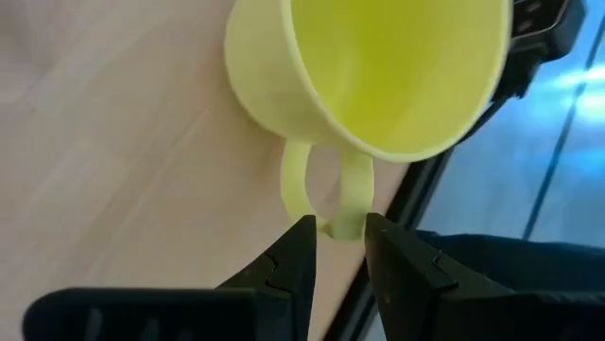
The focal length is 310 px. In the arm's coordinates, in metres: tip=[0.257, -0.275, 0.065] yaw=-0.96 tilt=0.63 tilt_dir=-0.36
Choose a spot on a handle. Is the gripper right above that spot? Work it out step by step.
Handle: pixel (343, 227)
Spot straight below the gripper: (333, 227)
Gap right in the picture ≈ 0.001 m
Gap up in the picture ≈ 0.000 m
Picture right, in the arm's axes = (cos(yaw), sin(yaw)) = (cos(-0.96), sin(-0.96)) = (0.574, -0.819)
Picture up, in the arm's axes = (-sin(yaw), cos(yaw)) = (0.819, 0.574)
Move = gap right × picture right + gap up × picture up = 0.001 × (0.574, -0.819) + 0.000 × (0.819, 0.574) = (0.001, -0.001) m
Target = tip + move = (0.257, -0.275) + (0.001, -0.001) = (0.258, -0.276) m
Distance to move = √(0.001² + (-0.001)²) = 0.001 m
Lined up (within 0.02 m)? 0.001 < 0.02, so yes
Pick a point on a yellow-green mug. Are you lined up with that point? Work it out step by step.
Yellow-green mug: pixel (364, 77)
Spot straight below the gripper: (333, 227)
Gap right in the picture ≈ 0.046 m
Gap up in the picture ≈ 0.071 m
Picture right, in the arm's axes = (cos(yaw), sin(yaw)) = (cos(-0.96), sin(-0.96)) = (0.574, -0.819)
Picture up, in the arm's axes = (-sin(yaw), cos(yaw)) = (0.819, 0.574)
Move = gap right × picture right + gap up × picture up = 0.046 × (0.574, -0.819) + 0.071 × (0.819, 0.574) = (0.085, 0.003) m
Target = tip + move = (0.257, -0.275) + (0.085, 0.003) = (0.342, -0.272) m
Distance to move = √(0.085² + 0.003²) = 0.085 m
Lined up (within 0.02 m)? 0.085 ≥ 0.02, so no
